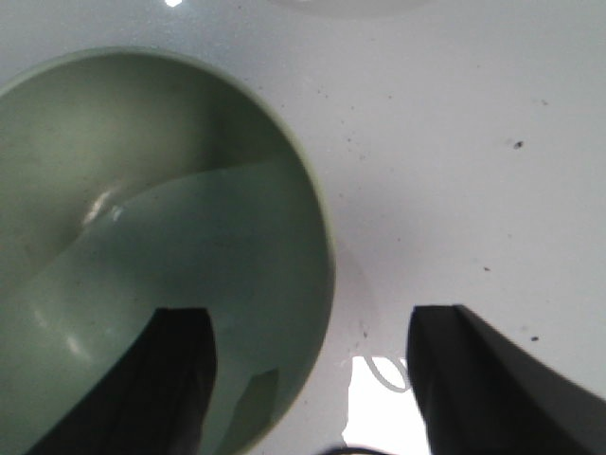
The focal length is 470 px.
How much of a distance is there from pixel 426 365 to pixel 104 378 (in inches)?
2.55

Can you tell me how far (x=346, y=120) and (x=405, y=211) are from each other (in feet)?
0.156

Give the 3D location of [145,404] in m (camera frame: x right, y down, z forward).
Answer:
(-0.027, 0.033, 0.082)

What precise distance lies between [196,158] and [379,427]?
0.449 feet

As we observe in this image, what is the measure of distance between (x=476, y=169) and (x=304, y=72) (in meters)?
0.086

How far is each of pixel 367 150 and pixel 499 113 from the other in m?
0.059

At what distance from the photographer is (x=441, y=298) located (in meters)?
0.199

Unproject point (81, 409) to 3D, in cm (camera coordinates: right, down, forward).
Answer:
(-3.7, 3.3, 8.0)

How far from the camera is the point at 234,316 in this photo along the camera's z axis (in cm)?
19.9

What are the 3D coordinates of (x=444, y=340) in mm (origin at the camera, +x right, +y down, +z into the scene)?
(31, 26, 99)

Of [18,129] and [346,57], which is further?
[346,57]

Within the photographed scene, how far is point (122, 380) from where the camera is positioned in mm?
87

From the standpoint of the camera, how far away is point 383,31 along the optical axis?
208mm

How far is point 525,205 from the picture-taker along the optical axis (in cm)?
20.2

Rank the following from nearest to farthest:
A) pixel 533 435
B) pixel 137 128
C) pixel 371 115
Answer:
1. pixel 533 435
2. pixel 137 128
3. pixel 371 115

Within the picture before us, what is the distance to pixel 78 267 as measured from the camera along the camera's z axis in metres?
0.200

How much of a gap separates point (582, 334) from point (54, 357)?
0.726 feet

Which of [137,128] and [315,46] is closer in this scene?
[137,128]

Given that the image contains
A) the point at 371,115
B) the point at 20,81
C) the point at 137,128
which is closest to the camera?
the point at 20,81

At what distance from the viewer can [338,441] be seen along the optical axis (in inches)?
7.74

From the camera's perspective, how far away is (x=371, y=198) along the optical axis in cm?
20.3

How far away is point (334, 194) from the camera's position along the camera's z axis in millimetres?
203

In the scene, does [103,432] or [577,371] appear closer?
[103,432]
